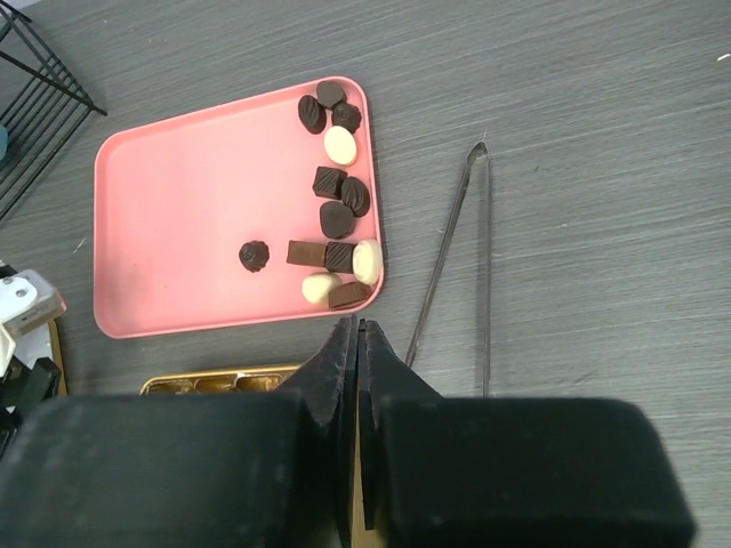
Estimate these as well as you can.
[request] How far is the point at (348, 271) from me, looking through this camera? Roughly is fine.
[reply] Looks like 39 centimetres.
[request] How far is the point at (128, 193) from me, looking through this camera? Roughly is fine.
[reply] Looks like 47 centimetres.
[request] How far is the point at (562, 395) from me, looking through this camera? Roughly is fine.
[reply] Looks like 34 centimetres.
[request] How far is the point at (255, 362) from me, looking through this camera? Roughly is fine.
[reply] Looks like 41 centimetres.
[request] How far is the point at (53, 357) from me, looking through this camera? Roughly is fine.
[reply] Looks like 46 centimetres.
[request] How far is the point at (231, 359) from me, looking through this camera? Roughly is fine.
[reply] Looks like 42 centimetres.
